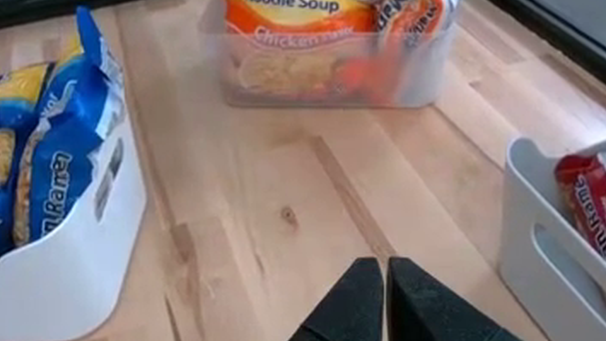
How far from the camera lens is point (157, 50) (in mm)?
528

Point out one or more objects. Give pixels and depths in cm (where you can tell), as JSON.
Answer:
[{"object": "clear tray", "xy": [335, 69]}, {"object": "white bin", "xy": [600, 314], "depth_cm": 23.8}]

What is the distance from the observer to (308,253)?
0.33m

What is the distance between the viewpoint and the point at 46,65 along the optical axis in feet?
1.06

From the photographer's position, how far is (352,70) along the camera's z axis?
0.41 metres

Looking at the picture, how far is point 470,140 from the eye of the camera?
394 mm

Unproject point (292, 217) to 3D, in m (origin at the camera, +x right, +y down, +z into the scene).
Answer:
(-0.006, 0.030, 0.353)

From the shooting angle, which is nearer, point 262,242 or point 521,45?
point 262,242

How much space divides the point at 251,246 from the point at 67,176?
4.82 inches

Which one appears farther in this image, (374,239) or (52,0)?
(52,0)

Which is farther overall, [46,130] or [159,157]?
[159,157]

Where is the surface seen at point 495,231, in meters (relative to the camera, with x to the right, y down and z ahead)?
(0.116, 0.037, 0.329)

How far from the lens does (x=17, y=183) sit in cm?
26.2

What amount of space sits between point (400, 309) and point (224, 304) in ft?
0.77

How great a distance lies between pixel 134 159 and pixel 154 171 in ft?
0.18

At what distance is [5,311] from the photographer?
0.885ft

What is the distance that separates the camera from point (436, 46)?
0.40 metres

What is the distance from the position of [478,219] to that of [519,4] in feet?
0.89
